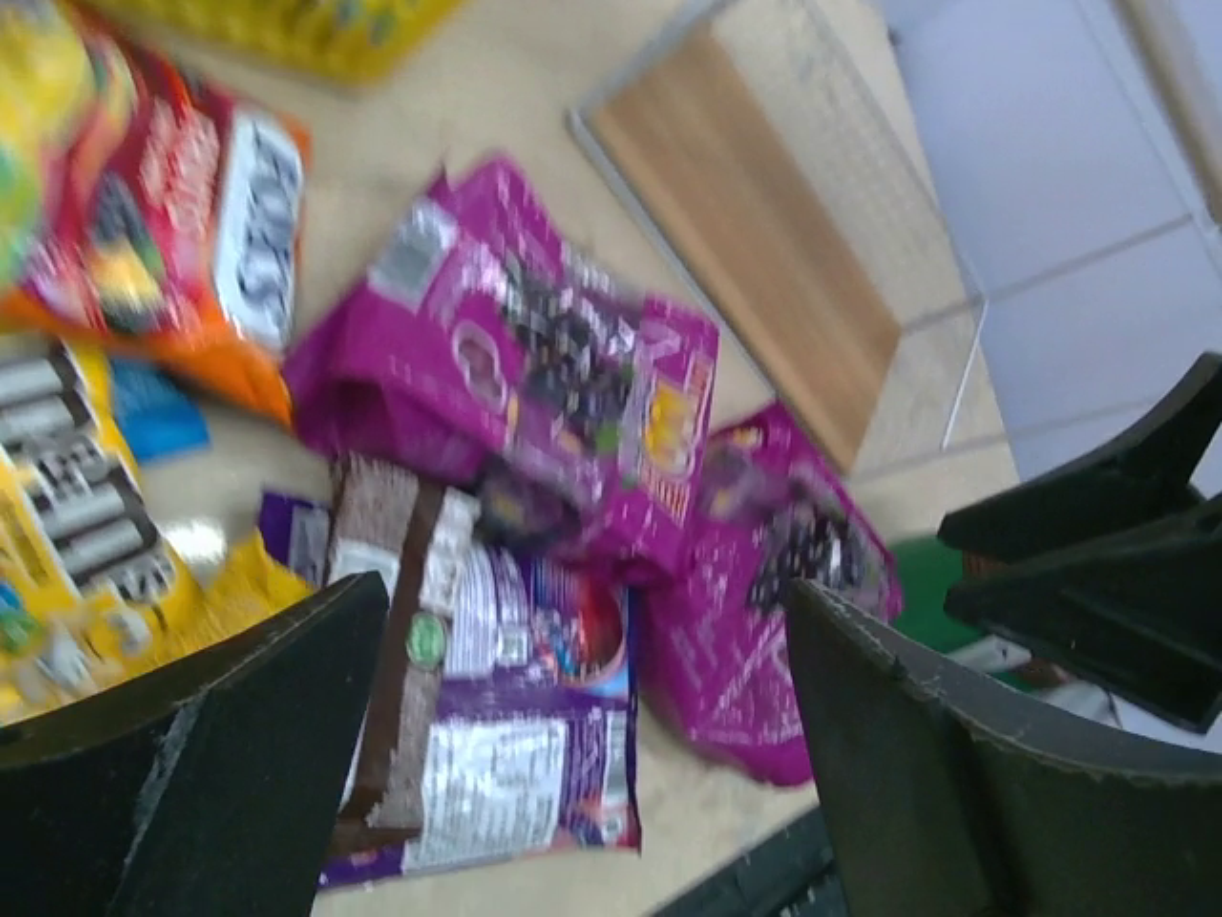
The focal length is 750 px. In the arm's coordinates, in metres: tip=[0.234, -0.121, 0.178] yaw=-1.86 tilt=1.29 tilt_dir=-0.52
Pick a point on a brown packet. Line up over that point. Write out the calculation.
Brown packet: at (405, 526)
Where the gripper would land: (305, 662)
Error right in the image ≈ 0.011 m
Error up in the image ≈ 0.042 m
Image right, in the arm's axes = (cos(yaw), sin(yaw)) = (cos(-1.86), sin(-1.86)) = (-0.285, -0.958)
Image up, in the arm's axes = (-sin(yaw), cos(yaw)) = (0.958, -0.285)
Move = error right * image right + error up * image up = 0.011 * (-0.285, -0.958) + 0.042 * (0.958, -0.285) = (0.037, -0.023) m
New position = tip + move = (0.234, -0.121) + (0.037, -0.023) = (0.271, -0.144) m
Distance to move = sqrt(0.037^2 + (-0.023)^2) = 0.044 m
Lined up before moving (within 0.02 m)? 0.044 >= 0.02, so no
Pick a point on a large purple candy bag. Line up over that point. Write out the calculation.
Large purple candy bag: at (774, 520)
Where the gripper would land: (305, 662)
Error right in the image ≈ 0.184 m
Error up in the image ≈ 0.072 m
Image right, in the arm's axes = (cos(yaw), sin(yaw)) = (cos(-1.86), sin(-1.86)) = (-0.285, -0.958)
Image up, in the arm's axes = (-sin(yaw), cos(yaw)) = (0.958, -0.285)
Move = error right * image right + error up * image up = 0.184 * (-0.285, -0.958) + 0.072 * (0.958, -0.285) = (0.017, -0.197) m
New position = tip + move = (0.234, -0.121) + (0.017, -0.197) = (0.251, -0.318) m
Distance to move = sqrt(0.017^2 + (-0.197)^2) = 0.198 m
Lined up before moving (within 0.02 m)? 0.198 >= 0.02, so no
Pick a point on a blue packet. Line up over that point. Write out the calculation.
Blue packet: at (163, 425)
Where the gripper would land: (305, 662)
Error right in the image ≈ -0.064 m
Error up in the image ≈ 0.070 m
Image right, in the arm's axes = (cos(yaw), sin(yaw)) = (cos(-1.86), sin(-1.86)) = (-0.285, -0.958)
Image up, in the arm's axes = (-sin(yaw), cos(yaw)) = (0.958, -0.285)
Move = error right * image right + error up * image up = -0.064 * (-0.285, -0.958) + 0.070 * (0.958, -0.285) = (0.085, 0.041) m
New position = tip + move = (0.234, -0.121) + (0.085, 0.041) = (0.319, -0.080) m
Distance to move = sqrt(0.085^2 + 0.041^2) = 0.094 m
Lined up before moving (within 0.02 m)? 0.094 >= 0.02, so no
